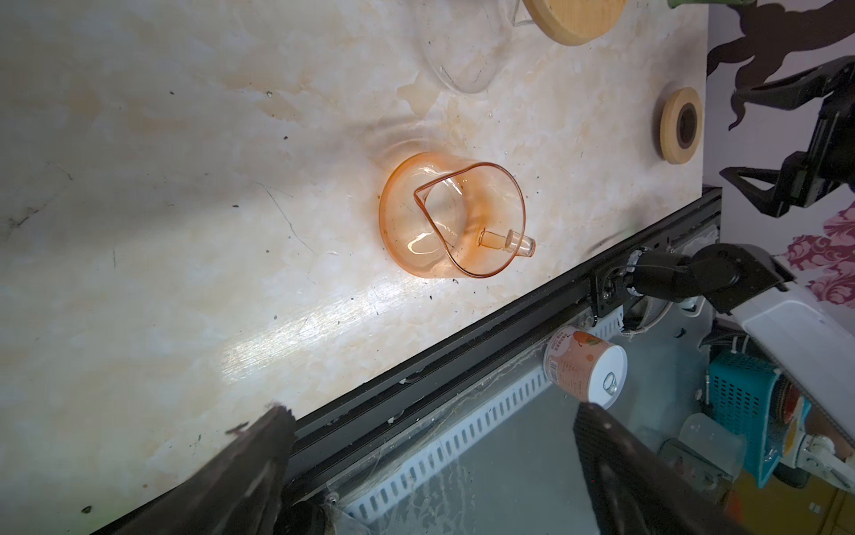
**Looking at this frame, how far are the fingertips from the orange pitcher @ (452, 205)?**
0.222 meters

**The can @ (586, 364) within 0.6 meters of the fingers' ends?**
yep

